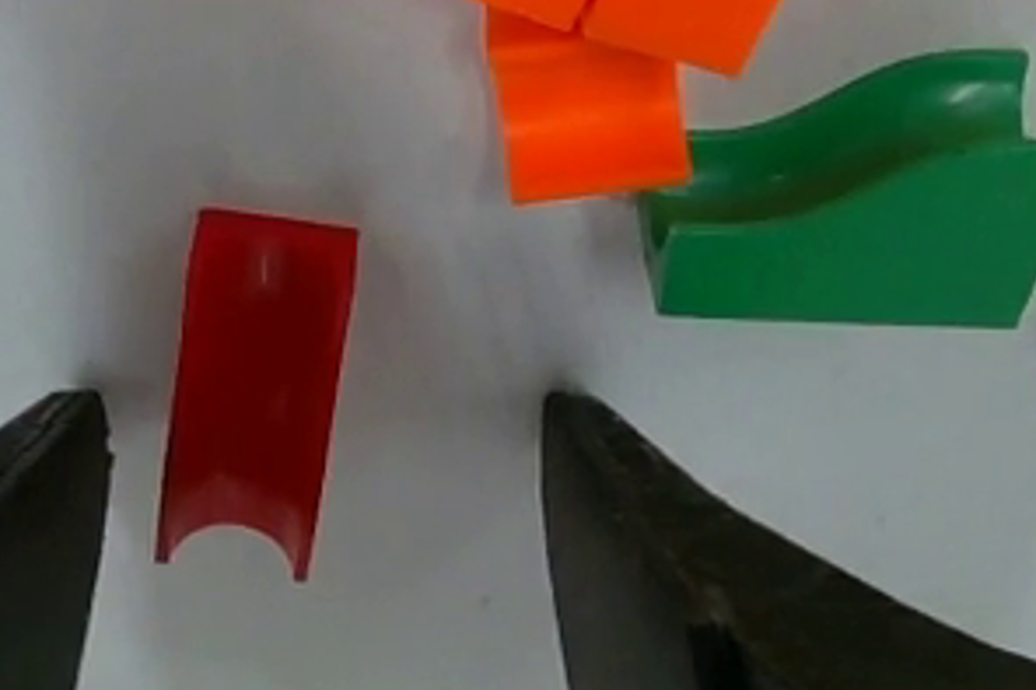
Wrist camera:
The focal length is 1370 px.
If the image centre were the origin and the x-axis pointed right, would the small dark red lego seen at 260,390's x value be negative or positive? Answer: Negative.
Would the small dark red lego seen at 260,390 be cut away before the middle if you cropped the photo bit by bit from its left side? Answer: Yes.
